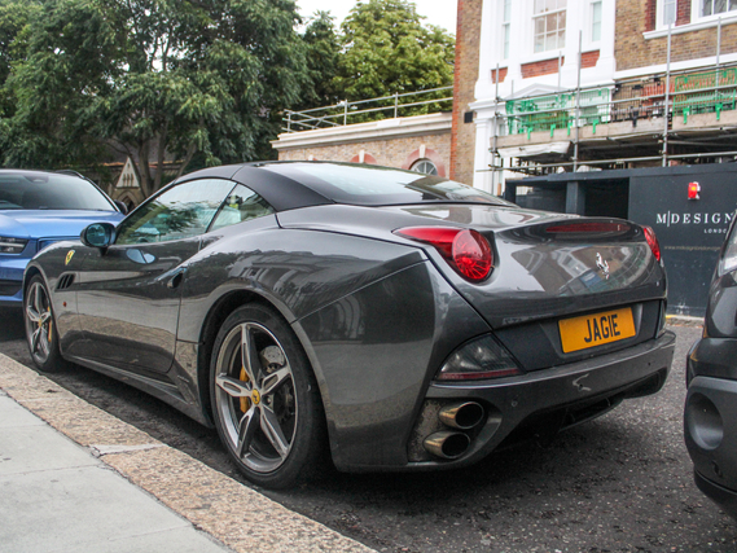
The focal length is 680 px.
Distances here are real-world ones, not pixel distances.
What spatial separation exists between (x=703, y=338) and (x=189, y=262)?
216cm

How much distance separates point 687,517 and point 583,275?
0.96 metres

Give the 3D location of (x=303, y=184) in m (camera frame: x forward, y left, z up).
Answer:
(3.09, 0.29, 0.42)

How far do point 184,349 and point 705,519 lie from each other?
2.24 meters

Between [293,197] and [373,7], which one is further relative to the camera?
[373,7]

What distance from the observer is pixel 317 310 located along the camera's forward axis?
8.17 ft

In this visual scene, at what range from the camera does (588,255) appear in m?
2.68

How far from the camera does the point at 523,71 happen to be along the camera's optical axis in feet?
59.2

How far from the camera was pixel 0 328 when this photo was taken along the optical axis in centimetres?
683

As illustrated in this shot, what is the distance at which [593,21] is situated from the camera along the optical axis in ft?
54.7

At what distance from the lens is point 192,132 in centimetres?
2394

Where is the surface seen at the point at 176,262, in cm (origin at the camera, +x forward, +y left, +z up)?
(329, 93, 7)

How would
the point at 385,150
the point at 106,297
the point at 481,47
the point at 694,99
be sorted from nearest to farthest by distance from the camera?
1. the point at 106,297
2. the point at 694,99
3. the point at 481,47
4. the point at 385,150

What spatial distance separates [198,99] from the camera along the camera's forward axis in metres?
23.6

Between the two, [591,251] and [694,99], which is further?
[694,99]

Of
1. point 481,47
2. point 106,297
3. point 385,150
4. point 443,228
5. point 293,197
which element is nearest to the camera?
point 443,228

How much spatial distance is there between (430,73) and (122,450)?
104 feet

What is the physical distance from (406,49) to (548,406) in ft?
106

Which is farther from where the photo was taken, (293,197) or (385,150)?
(385,150)

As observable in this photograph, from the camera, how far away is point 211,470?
2.75 metres

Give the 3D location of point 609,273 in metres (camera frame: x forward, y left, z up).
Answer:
(2.73, -0.95, 0.01)

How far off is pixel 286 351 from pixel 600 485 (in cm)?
141

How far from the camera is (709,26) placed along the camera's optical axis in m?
14.7
